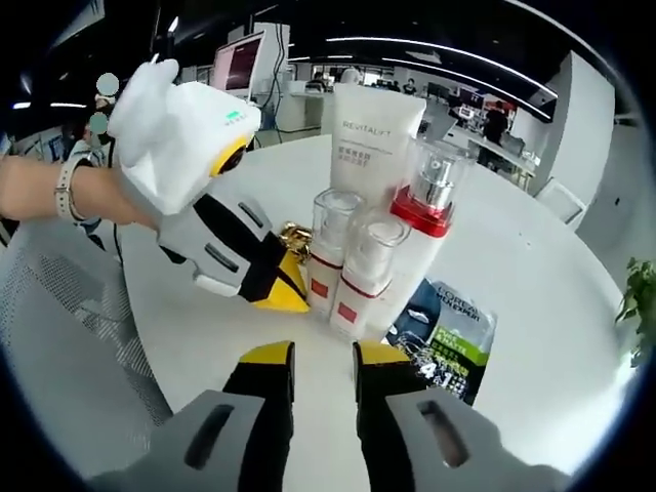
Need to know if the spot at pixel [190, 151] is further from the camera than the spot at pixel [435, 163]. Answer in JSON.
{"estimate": false}

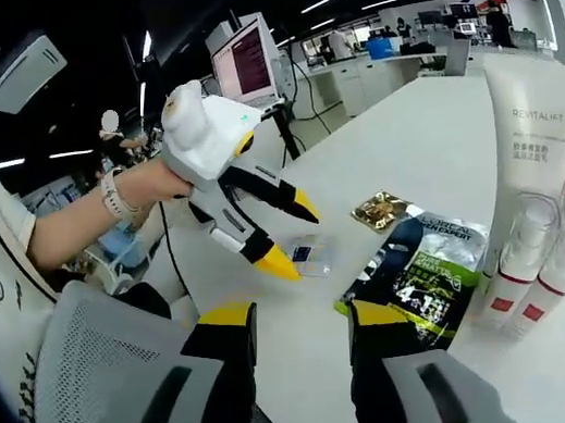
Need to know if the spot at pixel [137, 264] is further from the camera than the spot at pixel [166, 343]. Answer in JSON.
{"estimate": true}

